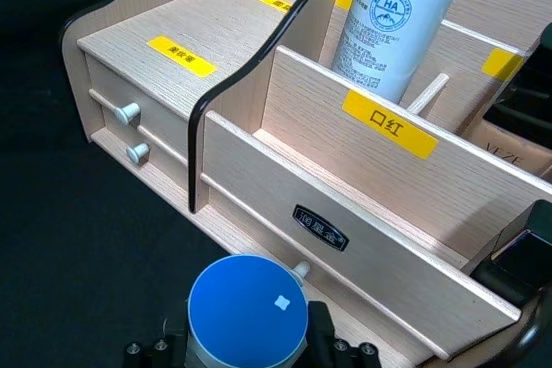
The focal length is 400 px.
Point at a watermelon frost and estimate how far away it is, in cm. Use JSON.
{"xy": [246, 316], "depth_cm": 15.0}
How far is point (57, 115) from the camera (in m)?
0.320
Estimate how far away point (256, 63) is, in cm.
21.5
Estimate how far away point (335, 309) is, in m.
0.229
